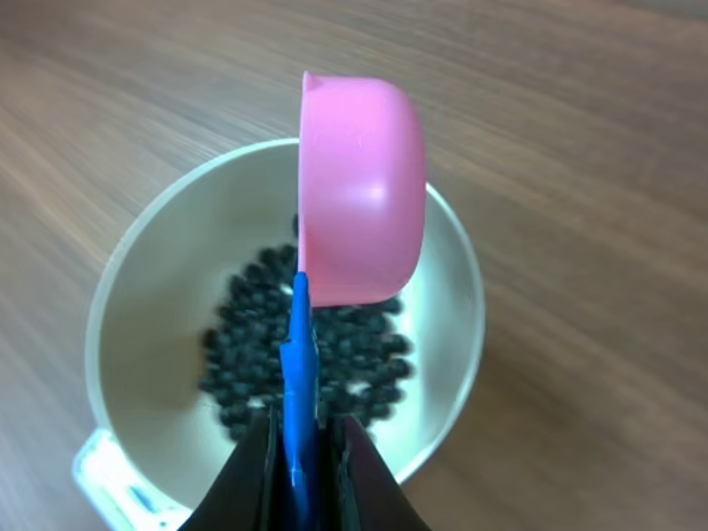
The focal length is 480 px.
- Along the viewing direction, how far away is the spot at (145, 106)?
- ~41.1 cm
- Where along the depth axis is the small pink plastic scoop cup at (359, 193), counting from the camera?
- ~12.6 cm
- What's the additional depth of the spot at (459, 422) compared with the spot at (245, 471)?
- ~19.3 cm
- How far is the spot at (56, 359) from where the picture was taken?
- ~32.2 cm
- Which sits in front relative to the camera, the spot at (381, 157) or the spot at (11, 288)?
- The spot at (381, 157)
